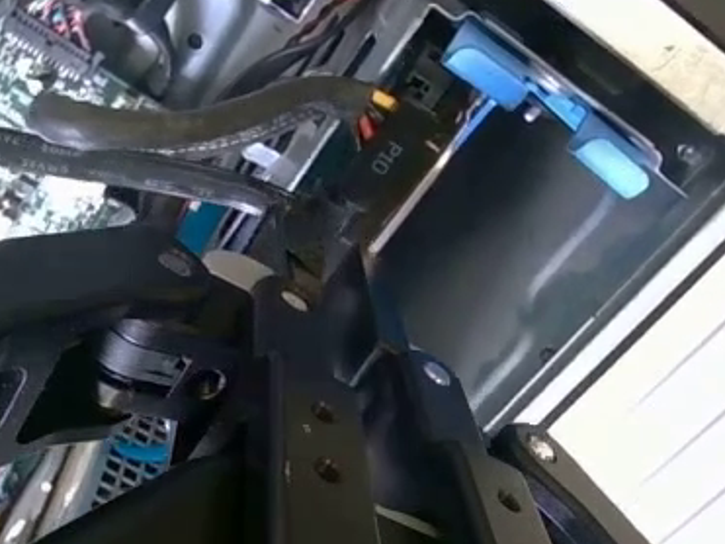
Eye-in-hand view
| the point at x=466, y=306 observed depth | 8.9in. |
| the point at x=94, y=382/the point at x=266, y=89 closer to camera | The point at x=94, y=382. |
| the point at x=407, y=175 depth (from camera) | 6.3in. |
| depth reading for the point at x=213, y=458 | 3.4in. |
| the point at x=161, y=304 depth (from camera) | 4.0in. |
